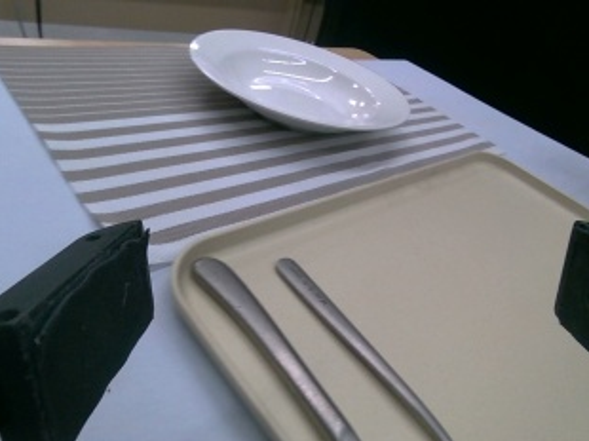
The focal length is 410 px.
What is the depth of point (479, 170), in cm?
41.8
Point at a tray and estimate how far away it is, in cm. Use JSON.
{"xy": [432, 249], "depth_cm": 28.4}
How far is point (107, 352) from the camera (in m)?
0.073
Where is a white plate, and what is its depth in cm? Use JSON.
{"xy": [297, 82], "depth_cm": 44.8}
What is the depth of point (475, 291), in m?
0.262
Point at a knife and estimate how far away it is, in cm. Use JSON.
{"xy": [293, 276], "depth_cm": 22.4}
